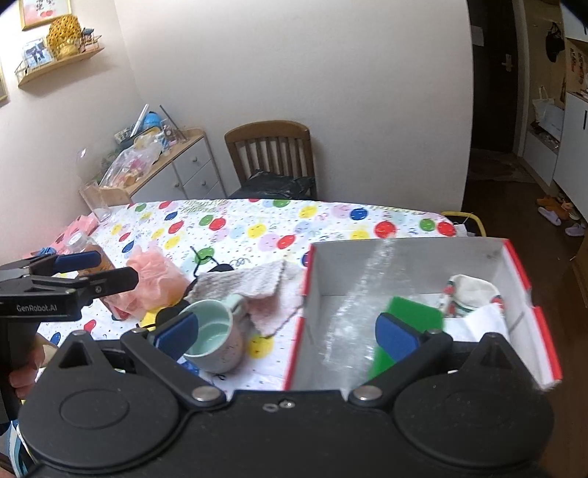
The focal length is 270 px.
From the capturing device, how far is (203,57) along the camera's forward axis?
0.987m

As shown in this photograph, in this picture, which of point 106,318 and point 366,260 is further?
point 106,318

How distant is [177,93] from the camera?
113.5 cm

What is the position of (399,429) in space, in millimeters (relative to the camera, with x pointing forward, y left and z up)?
(43, -22, -36)

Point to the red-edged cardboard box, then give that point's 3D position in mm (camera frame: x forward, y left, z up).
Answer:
(404, 257), at (335, -151, -8)

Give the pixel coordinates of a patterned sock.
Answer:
(472, 292)

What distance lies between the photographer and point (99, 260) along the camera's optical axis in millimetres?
256

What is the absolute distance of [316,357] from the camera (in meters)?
0.319

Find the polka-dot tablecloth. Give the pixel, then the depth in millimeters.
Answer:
(235, 228), 596 millimeters

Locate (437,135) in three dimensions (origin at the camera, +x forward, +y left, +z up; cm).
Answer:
(98.1, -64.1, 50.1)

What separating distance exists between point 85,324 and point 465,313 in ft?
2.318

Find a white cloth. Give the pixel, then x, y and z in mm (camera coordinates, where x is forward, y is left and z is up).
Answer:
(481, 323), at (250, -222, -83)

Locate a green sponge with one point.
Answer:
(413,316)

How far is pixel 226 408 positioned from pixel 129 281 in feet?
0.622

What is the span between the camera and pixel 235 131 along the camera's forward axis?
1.188 meters

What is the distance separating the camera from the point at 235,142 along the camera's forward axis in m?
1.229

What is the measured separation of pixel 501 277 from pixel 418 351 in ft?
1.068

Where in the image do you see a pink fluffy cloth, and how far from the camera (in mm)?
(156, 281), 416 mm

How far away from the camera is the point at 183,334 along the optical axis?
0.361 feet

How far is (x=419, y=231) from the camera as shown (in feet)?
1.566

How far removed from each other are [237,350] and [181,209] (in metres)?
0.517

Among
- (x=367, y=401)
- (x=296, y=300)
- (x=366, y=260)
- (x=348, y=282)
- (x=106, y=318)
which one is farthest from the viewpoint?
(x=106, y=318)

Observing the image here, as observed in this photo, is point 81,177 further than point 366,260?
Yes
